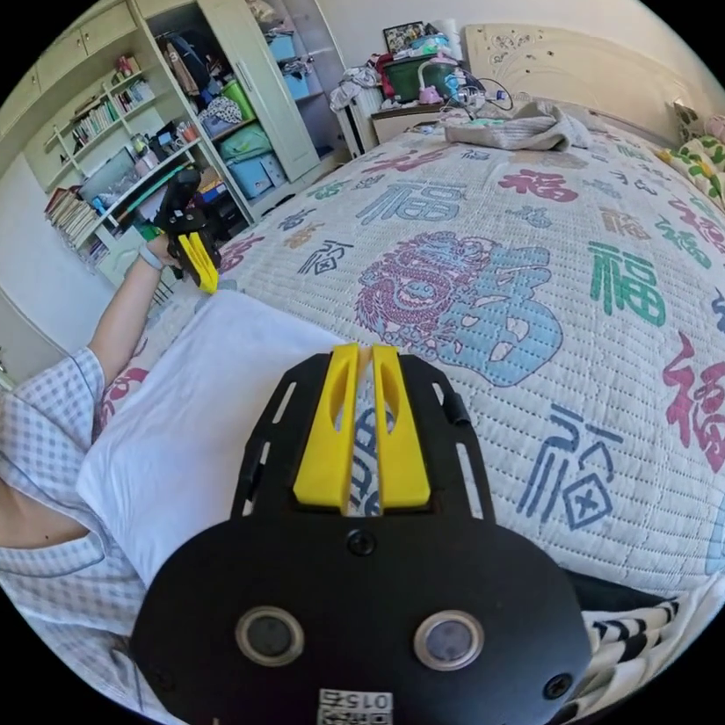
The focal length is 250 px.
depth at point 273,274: 13.6 in.
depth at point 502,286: 8.1 in.
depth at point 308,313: 10.6 in.
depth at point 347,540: 1.8 in.
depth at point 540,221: 9.3 in.
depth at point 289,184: 75.8 in.
